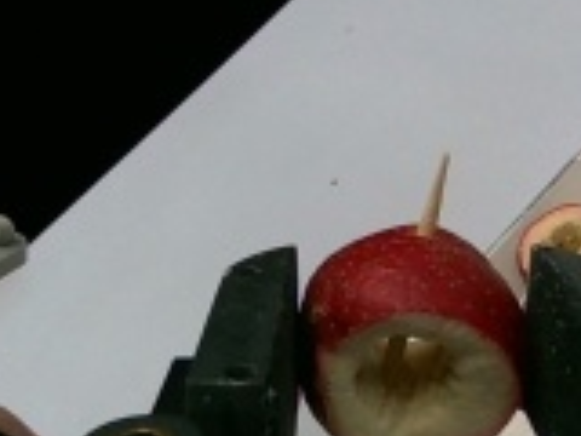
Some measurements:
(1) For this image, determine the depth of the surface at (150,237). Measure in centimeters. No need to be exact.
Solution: Approximately 44 centimeters
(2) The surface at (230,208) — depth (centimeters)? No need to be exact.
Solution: Approximately 40 centimeters
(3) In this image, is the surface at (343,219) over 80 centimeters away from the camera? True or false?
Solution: False
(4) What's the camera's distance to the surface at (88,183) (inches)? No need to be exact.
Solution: Approximately 46 inches
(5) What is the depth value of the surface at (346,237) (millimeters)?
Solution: Approximately 326 millimeters
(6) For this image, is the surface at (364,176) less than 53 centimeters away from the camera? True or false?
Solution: True
